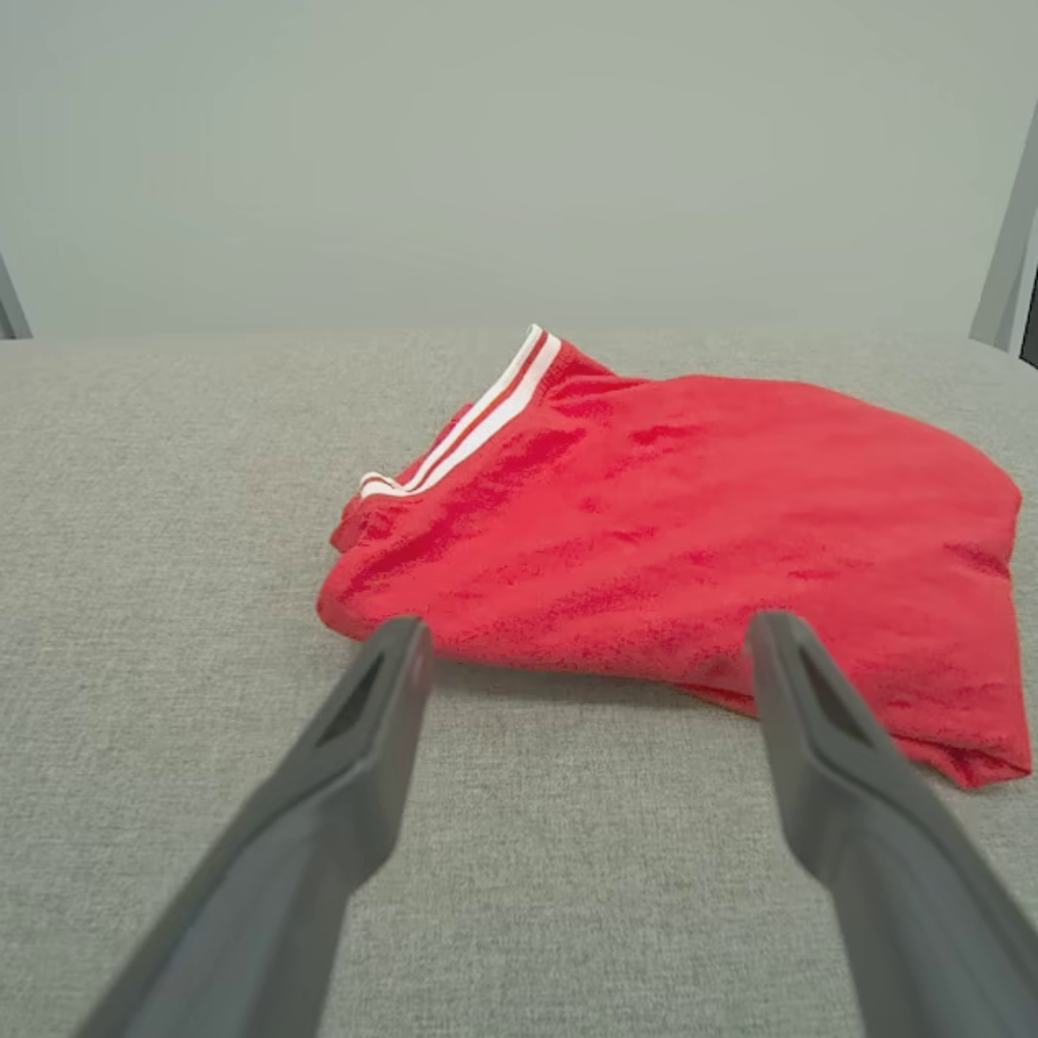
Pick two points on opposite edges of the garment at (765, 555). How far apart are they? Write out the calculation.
Real size ≈ 18.9 cm
Edges: (408, 469), (1011, 615)
Apparent size = √((1011 − 408)² + (615 − 469)²) = 620 px
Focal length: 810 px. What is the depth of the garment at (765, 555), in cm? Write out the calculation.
Distance from the camera = focal length × real size / apparent size = 810 × 18.9 / 620 = 24.7 cm
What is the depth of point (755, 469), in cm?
27.4
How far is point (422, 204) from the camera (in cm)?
70.3
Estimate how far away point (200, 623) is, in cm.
24.7
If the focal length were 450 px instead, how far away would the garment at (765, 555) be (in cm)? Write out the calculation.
Distance from the camera = focal length × real size / apparent size = 450 × 18.9 / 620 = 13.7 cm
